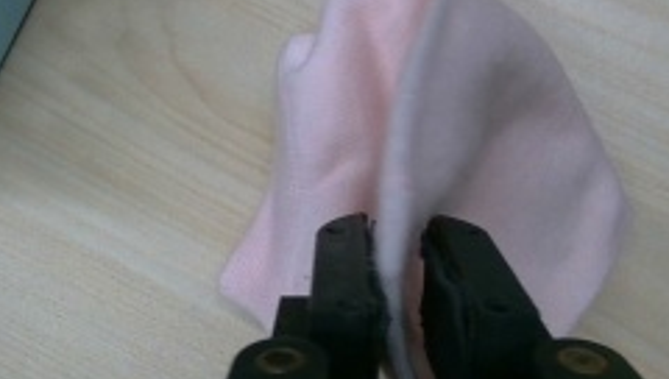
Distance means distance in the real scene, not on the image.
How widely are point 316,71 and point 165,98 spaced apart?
0.053m

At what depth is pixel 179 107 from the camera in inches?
6.63

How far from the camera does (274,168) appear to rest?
0.159 metres

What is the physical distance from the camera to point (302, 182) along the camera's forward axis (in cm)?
13.8

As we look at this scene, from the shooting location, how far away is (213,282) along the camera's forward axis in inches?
6.44

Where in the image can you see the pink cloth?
(452, 146)

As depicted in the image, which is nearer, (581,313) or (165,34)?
(581,313)

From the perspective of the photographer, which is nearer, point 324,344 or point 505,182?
point 324,344

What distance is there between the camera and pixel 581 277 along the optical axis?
0.142 metres

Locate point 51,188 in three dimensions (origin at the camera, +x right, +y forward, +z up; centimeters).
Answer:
(-7.9, 17.0, 0.0)

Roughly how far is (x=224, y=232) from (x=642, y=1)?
0.126 m

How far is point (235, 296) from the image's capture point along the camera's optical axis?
160 mm

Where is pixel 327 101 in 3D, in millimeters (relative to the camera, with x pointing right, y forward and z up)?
(-1, 134, 19)

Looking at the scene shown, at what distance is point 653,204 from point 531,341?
100mm

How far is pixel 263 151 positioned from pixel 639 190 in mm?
99

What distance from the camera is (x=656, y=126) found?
15.6 centimetres

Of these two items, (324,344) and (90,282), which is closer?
(324,344)

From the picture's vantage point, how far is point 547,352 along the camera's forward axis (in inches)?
2.79
